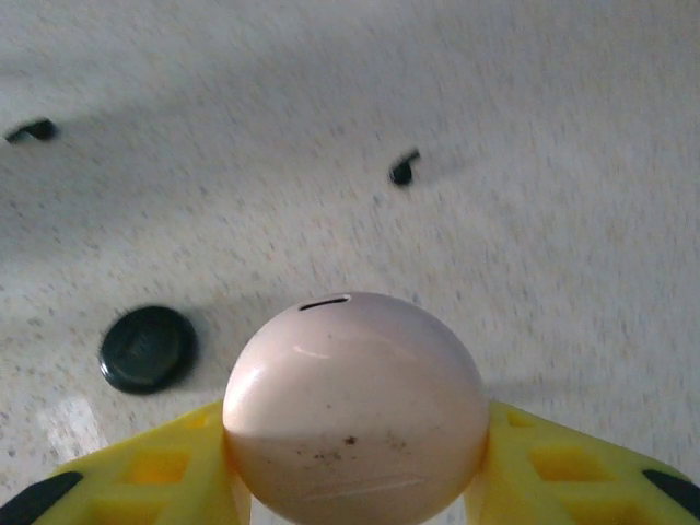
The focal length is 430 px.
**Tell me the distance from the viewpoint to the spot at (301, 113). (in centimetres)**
31.3 centimetres.

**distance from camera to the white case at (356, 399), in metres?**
0.069 metres.

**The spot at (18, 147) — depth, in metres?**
0.296 metres.

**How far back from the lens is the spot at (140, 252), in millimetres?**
264 millimetres.

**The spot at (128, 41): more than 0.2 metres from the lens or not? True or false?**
True.

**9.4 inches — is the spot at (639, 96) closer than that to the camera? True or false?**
False.

